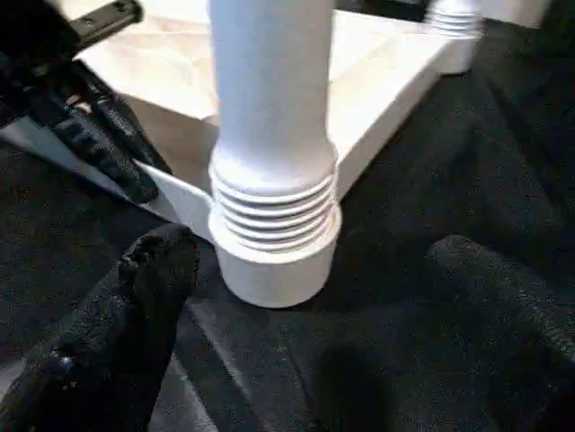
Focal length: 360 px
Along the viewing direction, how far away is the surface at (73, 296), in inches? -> 7
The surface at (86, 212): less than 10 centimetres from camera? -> nope
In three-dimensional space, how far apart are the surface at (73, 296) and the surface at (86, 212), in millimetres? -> 67
